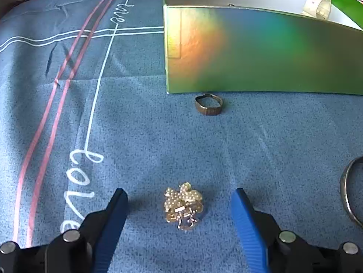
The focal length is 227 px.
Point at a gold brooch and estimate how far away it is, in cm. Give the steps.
Location: (183, 209)
Opposite edges: (163, 209), (203, 203)
Size in pixels = √((203 - 163)² + (209 - 203)²) = 40 px
Real size ≈ 2.2 cm
Distance = focal length × real size / size in pixels = 227 × 2.2 / 40 = 12.5 cm
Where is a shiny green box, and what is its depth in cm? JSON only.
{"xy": [282, 59], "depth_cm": 14.9}
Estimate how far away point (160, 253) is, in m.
0.11
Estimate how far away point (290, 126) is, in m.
0.16
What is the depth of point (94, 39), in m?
0.23
